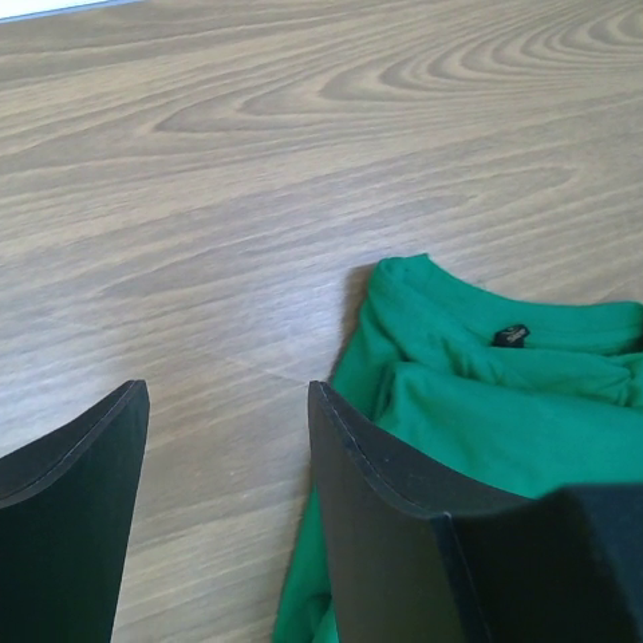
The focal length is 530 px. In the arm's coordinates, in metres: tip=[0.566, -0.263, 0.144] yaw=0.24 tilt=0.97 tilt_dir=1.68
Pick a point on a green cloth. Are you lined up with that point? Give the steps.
Green cloth: at (571, 407)
Spot straight below the gripper: (193, 384)
Offset right in the image ~ 0.186 m
Offset up in the image ~ -0.013 m
Image right, in the arm's axes = (cos(yaw), sin(yaw)) = (cos(0.24), sin(0.24)) = (0.971, 0.238)
Image up, in the arm's axes = (-sin(yaw), cos(yaw)) = (-0.238, 0.971)
Move = offset right * image right + offset up * image up = 0.186 * (0.971, 0.238) + (-0.013) * (-0.238, 0.971) = (0.184, 0.032) m
Target = tip + move = (0.566, -0.263) + (0.184, 0.032) = (0.750, -0.231) m
Distance to move = sqrt(0.184**2 + 0.032**2) = 0.187 m
Lined up (within 0.02 m)? 0.187 >= 0.02, so no
